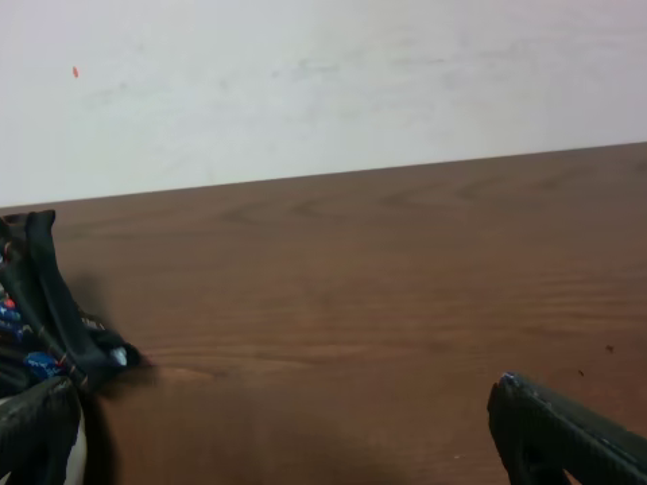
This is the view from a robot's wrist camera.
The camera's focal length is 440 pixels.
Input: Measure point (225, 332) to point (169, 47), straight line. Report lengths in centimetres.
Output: 36.6 centimetres
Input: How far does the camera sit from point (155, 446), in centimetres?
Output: 26.7 centimetres
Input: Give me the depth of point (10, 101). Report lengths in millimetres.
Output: 518 millimetres
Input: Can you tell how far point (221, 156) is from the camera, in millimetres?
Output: 591 millimetres
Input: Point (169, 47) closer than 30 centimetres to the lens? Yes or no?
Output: No
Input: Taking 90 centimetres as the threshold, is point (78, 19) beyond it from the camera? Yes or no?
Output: No
